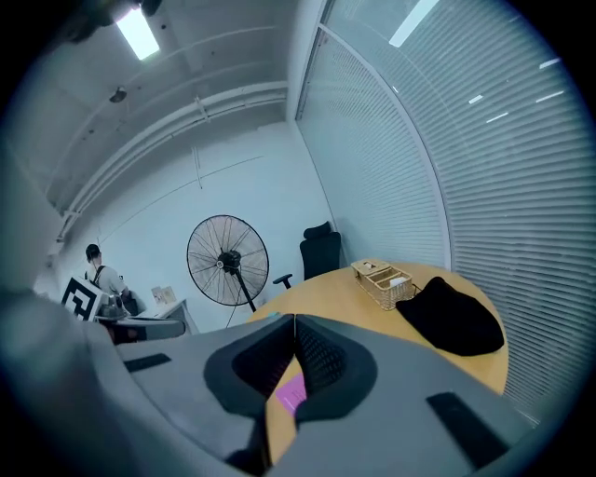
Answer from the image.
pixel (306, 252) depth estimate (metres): 1.57
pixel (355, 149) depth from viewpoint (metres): 0.76
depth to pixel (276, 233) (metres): 1.59
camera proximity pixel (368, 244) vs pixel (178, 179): pixel (368, 244)
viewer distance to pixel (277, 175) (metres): 1.55
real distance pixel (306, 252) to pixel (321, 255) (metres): 0.19
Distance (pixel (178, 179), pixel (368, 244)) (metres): 2.25
